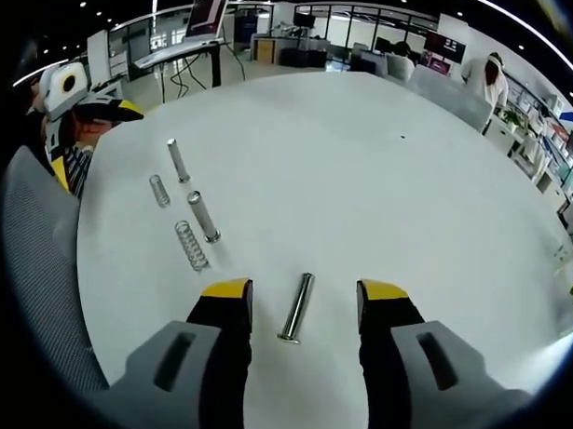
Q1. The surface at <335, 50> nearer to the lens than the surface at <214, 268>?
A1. no

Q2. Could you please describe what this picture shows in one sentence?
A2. A gripper with yellow-tipped fingers is held over a white table with metal pins and springs on it, in an office-like room with desks and screens in the background.

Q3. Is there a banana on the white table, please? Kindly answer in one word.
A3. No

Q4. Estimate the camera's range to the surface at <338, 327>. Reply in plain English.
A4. Somewhere near 5.4 inches.

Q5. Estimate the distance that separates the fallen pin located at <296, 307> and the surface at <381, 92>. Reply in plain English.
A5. Around 30.2 inches, point to point.

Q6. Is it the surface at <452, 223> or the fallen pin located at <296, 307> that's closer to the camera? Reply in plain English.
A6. It's the fallen pin located at <296, 307>.

